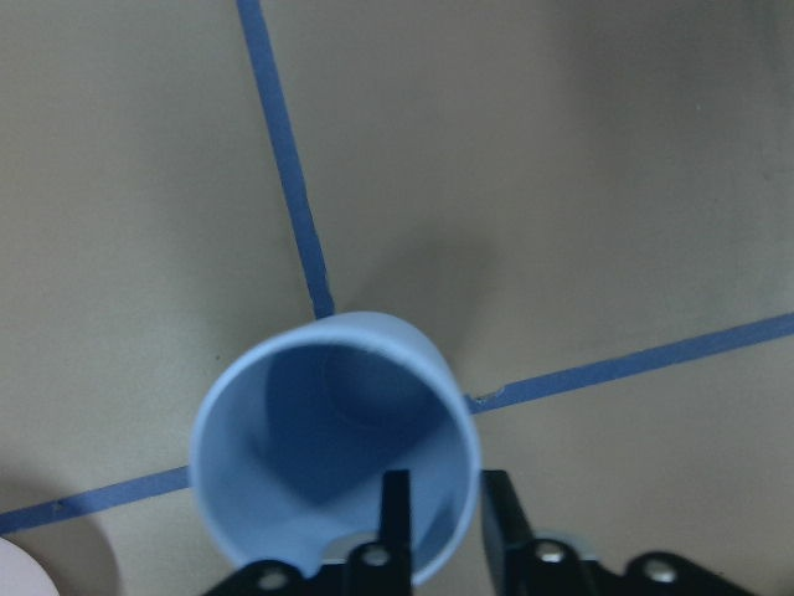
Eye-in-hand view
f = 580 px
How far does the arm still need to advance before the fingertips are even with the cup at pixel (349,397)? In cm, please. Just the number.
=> 9.6
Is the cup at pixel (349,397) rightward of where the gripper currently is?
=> no
